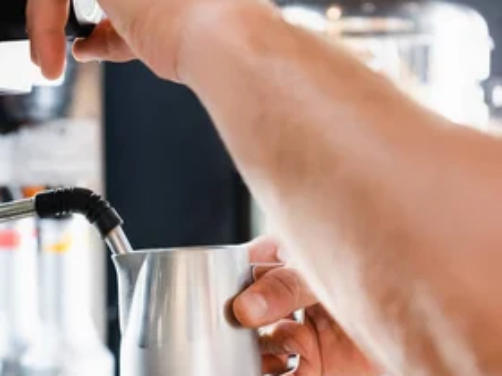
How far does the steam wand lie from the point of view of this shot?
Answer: 39.0 in
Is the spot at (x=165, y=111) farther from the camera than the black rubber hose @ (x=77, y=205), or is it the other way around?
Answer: the spot at (x=165, y=111)
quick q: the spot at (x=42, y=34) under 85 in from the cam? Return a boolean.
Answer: true
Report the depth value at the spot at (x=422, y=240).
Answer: 32.6 in
